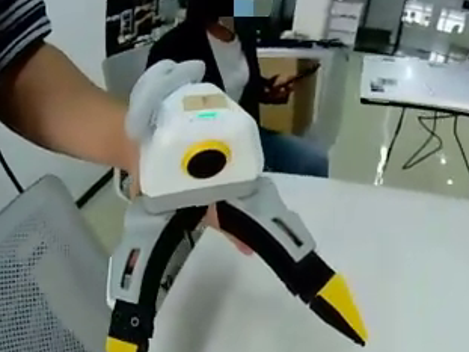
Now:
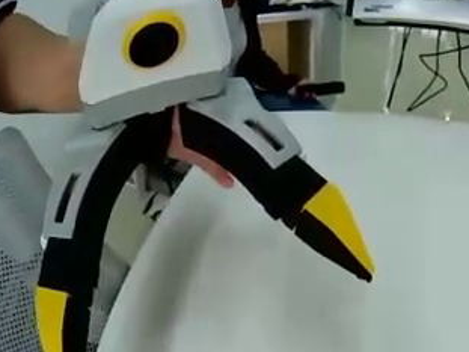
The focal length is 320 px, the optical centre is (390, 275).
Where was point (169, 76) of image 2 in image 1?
[215, 183]
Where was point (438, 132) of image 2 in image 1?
[428, 207]
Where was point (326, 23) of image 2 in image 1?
[334, 64]
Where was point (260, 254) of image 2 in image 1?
[272, 313]
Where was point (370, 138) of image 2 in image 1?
[367, 210]
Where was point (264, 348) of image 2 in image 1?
out of view
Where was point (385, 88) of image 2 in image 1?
[385, 132]
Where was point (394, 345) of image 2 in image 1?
out of view
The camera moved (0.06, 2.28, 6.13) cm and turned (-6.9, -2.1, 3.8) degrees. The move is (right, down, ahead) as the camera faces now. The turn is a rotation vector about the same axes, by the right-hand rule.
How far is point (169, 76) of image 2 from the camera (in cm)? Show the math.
In image 1: (215, 183)
Lens distortion: too large to triangulate
Depth: about 9.2 cm
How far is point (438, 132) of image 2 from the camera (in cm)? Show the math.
In image 1: (428, 207)
Lens distortion: too large to triangulate
Depth: about 37.0 cm
